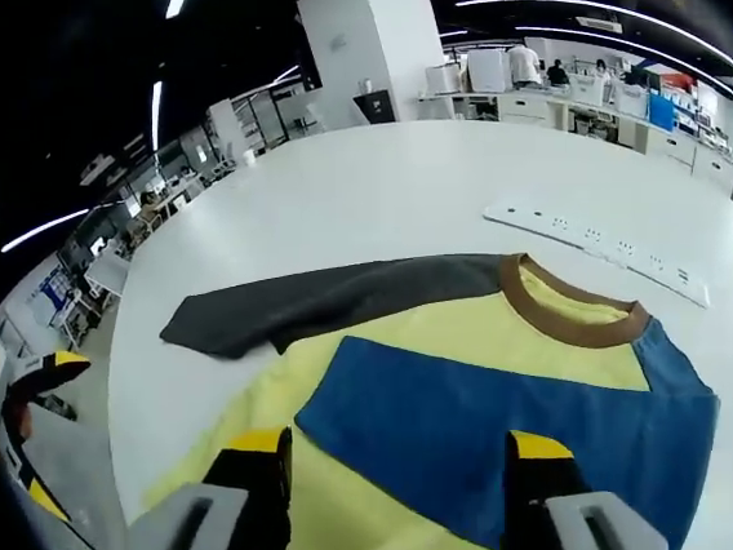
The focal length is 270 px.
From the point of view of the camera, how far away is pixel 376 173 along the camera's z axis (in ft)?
1.70

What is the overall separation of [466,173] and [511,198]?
118 mm

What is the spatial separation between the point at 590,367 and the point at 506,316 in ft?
0.25

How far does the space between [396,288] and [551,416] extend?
6.47 inches

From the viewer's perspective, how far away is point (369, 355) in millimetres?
196

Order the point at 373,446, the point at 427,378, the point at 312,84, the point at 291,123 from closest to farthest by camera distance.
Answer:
the point at 373,446 → the point at 427,378 → the point at 312,84 → the point at 291,123

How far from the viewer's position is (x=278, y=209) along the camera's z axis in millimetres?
526

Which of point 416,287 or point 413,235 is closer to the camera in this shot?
point 416,287

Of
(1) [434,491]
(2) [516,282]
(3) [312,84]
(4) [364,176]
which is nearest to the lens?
(1) [434,491]

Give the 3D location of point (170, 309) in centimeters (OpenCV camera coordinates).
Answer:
(-33.7, 4.6, 37.5)

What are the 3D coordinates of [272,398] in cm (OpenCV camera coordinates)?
(-7.6, 9.4, 18.9)

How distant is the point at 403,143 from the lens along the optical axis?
67.1 centimetres

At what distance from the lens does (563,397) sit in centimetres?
12.3

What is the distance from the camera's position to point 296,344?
0.22 meters

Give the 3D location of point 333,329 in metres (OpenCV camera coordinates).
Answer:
(-0.028, 0.046, 0.228)

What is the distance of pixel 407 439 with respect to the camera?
5.48 inches

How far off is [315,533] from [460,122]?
102.0cm

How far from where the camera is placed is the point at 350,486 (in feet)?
0.41

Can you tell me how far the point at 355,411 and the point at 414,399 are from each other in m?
0.04

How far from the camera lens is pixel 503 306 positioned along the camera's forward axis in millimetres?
195

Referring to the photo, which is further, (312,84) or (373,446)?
(312,84)

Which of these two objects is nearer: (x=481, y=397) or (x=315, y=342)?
(x=481, y=397)

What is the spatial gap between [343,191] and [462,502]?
1.587 ft
